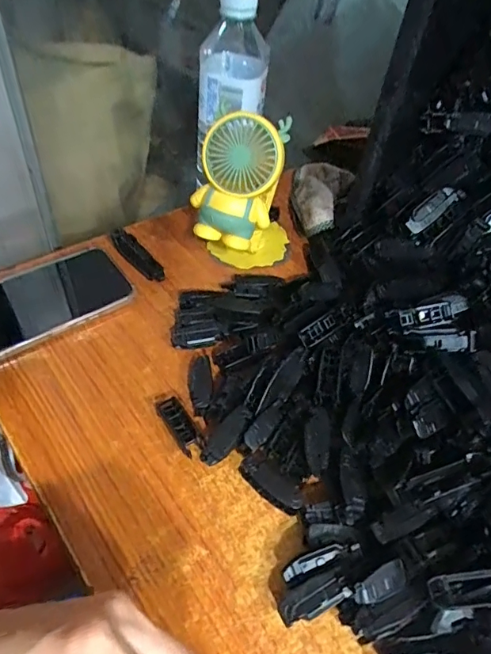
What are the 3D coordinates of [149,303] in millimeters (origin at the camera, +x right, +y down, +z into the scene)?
(-89, -22, 430)

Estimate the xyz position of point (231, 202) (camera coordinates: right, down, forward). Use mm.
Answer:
(-12, -106, 394)

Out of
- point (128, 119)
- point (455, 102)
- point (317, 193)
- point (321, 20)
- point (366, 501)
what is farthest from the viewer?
point (321, 20)

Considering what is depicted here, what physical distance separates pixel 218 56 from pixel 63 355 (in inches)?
12.66

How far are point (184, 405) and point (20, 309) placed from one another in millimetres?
281

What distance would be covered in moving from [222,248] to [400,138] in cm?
19.7

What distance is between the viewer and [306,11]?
92.0 cm

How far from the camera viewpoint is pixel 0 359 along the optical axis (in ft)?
1.217

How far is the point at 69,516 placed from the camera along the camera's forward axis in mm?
303

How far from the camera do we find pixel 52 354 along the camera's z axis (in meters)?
0.383

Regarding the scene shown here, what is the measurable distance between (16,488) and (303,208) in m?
0.487

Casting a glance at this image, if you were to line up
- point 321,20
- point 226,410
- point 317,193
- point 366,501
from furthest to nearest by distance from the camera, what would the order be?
point 321,20 → point 317,193 → point 226,410 → point 366,501

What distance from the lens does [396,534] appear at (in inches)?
11.05

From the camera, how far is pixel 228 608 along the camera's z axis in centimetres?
27.6

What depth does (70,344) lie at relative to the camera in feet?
1.294

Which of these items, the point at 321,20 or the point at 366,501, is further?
the point at 321,20

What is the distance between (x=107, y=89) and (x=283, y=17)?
1.658ft

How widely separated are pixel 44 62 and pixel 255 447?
0.667 meters

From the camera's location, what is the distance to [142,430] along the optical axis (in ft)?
1.133

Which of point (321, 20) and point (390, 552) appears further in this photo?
point (321, 20)

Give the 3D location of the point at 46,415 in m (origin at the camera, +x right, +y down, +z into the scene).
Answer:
(-0.148, 0.066, 0.346)

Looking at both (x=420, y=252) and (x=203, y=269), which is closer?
(x=420, y=252)

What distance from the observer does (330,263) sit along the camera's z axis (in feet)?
1.464
